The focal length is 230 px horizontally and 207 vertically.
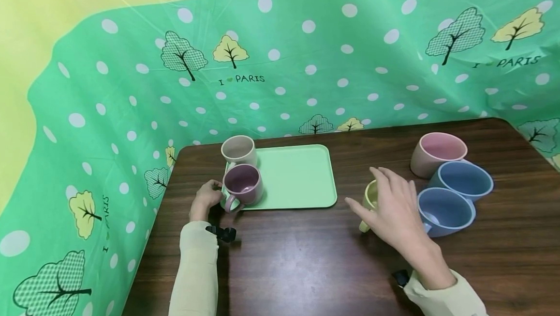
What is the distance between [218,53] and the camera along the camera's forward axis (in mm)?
491

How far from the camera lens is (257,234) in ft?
1.777

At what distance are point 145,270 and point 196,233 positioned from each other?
0.733ft

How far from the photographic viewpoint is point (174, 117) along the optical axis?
658mm

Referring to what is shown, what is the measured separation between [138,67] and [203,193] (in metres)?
0.357

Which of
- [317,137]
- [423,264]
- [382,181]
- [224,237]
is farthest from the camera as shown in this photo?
[317,137]

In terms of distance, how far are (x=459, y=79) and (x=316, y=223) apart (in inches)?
20.42

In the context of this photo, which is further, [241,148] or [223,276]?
[241,148]

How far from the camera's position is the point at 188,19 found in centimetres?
42.5

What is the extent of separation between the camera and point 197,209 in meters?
0.478

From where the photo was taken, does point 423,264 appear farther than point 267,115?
No

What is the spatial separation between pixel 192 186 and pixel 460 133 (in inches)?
31.42

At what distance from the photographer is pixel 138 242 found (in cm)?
49.8

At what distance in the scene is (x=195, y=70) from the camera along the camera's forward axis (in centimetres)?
51.8

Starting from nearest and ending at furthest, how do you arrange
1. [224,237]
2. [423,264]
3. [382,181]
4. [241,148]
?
[423,264], [382,181], [224,237], [241,148]

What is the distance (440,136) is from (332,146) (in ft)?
0.831

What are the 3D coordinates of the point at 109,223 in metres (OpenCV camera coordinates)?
(-0.304, 0.129, 0.386)

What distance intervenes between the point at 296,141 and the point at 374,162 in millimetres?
236

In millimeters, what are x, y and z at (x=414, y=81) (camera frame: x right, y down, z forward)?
(300, -189, 522)

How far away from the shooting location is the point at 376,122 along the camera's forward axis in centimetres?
69.7

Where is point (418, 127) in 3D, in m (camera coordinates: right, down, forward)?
(0.422, -0.103, 0.714)

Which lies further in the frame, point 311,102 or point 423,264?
point 311,102

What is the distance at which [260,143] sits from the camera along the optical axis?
75.1cm
